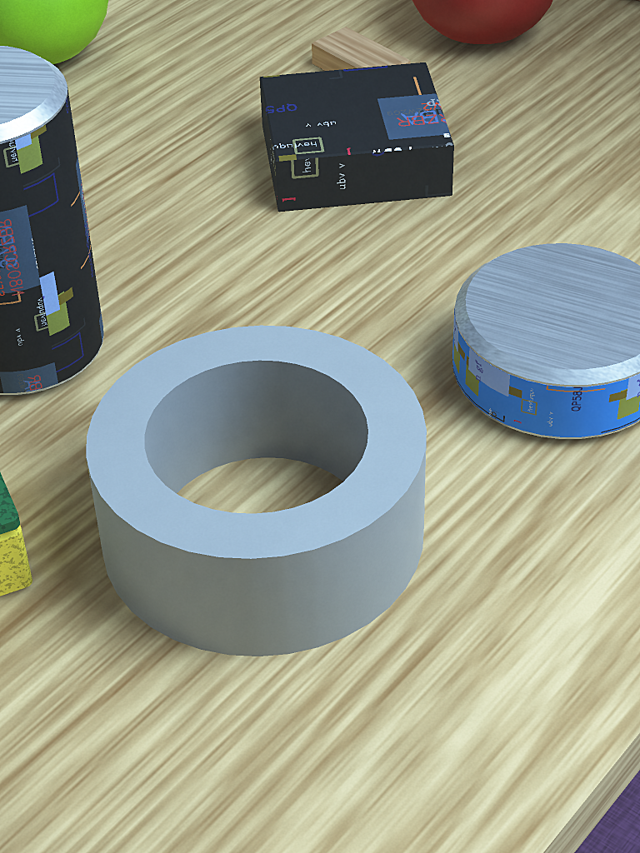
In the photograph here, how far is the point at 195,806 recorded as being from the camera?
1.641 feet

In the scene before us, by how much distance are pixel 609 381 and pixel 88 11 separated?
0.352m

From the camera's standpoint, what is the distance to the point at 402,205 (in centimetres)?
73.1

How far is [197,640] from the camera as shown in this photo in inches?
21.38

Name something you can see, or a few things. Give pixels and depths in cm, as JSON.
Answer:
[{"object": "can", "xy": [552, 341], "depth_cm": 60.4}]

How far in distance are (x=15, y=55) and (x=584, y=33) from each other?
1.157 feet

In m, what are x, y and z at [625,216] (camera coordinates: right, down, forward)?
(0.135, -0.093, 0.720)

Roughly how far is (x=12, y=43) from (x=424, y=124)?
0.700 ft

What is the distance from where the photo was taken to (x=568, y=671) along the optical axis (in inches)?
21.06

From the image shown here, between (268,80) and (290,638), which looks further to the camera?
(268,80)

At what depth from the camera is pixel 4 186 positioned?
22.56 inches

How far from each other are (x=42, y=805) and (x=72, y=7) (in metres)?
0.430

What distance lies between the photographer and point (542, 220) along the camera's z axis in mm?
720

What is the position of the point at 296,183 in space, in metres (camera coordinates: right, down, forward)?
(-0.010, -0.107, 0.719)

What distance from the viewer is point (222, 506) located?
1.952 feet

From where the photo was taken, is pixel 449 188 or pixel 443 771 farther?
pixel 449 188

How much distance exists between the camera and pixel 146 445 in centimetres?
55.7

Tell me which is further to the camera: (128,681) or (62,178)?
(62,178)
